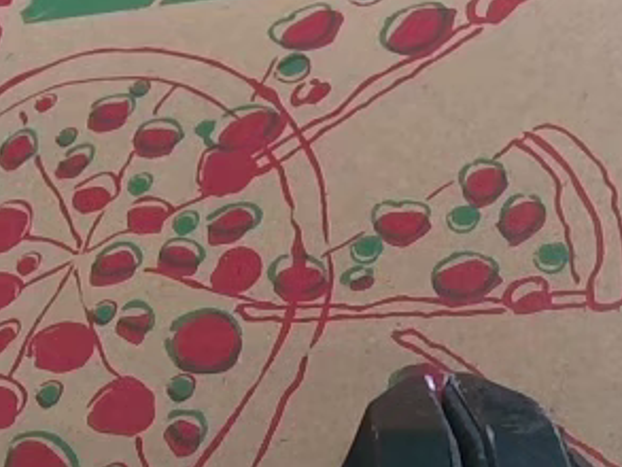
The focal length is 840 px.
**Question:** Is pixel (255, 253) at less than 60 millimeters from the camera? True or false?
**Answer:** false

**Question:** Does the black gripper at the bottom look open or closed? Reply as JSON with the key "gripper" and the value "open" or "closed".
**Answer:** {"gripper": "closed"}

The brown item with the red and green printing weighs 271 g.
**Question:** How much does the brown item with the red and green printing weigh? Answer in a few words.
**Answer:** 271 g

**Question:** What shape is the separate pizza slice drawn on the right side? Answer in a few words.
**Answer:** Roughly triangular

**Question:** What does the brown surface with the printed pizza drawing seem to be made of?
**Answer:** Cardboard

